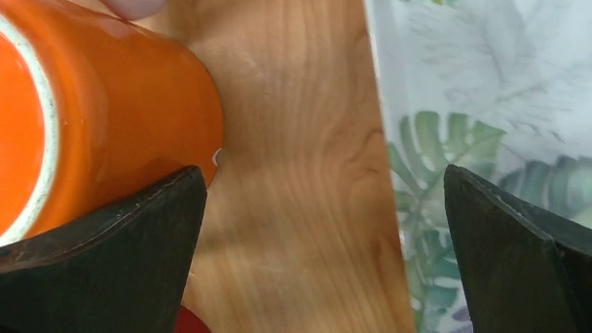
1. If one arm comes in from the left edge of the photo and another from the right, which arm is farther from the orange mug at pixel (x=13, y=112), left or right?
right
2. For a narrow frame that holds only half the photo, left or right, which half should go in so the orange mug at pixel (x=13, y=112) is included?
left
